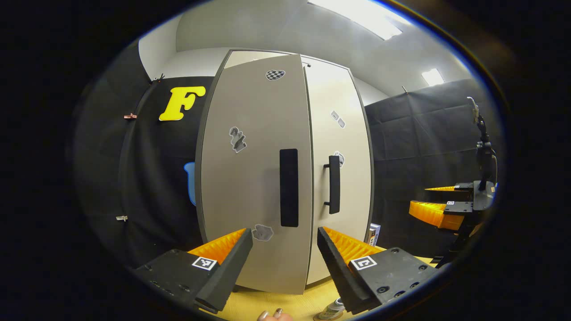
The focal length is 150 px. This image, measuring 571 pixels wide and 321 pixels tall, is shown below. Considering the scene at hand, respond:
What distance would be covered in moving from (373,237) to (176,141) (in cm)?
119.5

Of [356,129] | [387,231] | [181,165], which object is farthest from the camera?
[387,231]

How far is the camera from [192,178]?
70.2 centimetres

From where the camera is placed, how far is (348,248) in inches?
3.45

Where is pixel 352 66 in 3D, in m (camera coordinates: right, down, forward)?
(1.368, -2.186, 2.000)

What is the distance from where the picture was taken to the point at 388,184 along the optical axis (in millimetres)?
1048

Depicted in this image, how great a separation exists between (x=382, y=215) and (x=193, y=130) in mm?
1716

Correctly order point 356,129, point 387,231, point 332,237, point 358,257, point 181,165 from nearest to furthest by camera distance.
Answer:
point 358,257 < point 332,237 < point 356,129 < point 181,165 < point 387,231

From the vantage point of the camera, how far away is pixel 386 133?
108.2 cm

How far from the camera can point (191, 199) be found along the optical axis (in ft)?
2.236

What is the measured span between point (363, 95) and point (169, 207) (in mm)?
3430

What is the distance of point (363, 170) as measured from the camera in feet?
1.270

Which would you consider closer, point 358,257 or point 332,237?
point 358,257

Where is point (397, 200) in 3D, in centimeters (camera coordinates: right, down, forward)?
(100.3, 38.4, 92.9)

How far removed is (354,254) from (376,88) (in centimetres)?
407.6

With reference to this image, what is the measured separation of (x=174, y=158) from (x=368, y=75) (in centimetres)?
358.8

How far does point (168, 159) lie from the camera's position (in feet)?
2.074

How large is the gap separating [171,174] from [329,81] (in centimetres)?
94.5

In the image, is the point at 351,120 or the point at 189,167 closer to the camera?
the point at 351,120

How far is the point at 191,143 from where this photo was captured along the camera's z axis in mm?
713

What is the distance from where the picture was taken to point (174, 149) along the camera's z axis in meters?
0.654

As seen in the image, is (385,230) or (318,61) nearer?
(318,61)

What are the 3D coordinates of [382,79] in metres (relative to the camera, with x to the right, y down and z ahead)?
(2.229, -2.140, 2.129)
